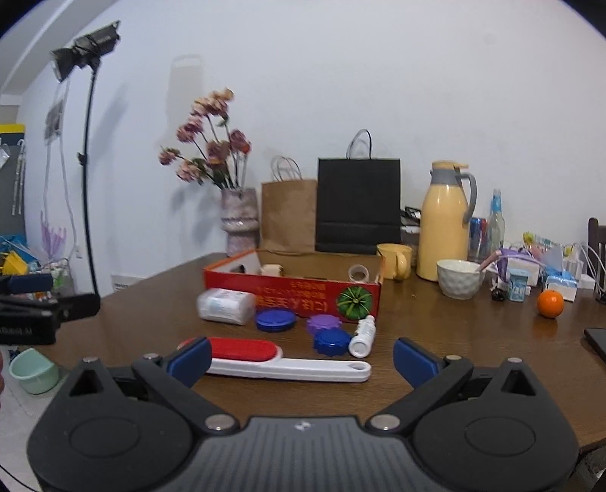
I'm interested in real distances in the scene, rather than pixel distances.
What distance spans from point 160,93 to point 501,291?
4.906 feet

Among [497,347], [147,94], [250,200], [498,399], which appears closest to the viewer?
[498,399]

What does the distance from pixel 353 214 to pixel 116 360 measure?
706mm

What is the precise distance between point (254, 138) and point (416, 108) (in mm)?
583

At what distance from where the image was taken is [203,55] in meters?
0.89

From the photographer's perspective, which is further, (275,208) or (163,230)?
(163,230)

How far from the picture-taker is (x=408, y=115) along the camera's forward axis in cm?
78.0

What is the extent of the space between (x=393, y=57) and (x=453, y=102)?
258mm

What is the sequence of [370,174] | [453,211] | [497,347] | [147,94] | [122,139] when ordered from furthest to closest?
[122,139] > [147,94] > [370,174] > [453,211] > [497,347]

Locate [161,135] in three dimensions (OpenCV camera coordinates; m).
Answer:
(-0.638, -0.617, 1.036)

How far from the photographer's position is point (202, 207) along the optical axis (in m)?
1.07

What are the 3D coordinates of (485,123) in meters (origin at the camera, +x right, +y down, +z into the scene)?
(0.613, -0.506, 0.707)

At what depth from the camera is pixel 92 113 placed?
1.11 metres

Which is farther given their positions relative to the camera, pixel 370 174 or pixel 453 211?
pixel 370 174

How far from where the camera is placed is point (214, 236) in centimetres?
108.5

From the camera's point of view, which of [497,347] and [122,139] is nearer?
[497,347]

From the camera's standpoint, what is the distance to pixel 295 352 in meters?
0.37

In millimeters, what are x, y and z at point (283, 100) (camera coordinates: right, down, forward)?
(-72, -618, 873)

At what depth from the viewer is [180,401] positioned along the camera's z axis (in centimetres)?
6.2

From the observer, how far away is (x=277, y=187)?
3.014 feet

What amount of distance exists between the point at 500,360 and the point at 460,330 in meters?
0.10

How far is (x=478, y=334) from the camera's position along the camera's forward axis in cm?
39.1

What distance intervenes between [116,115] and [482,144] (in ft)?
5.53
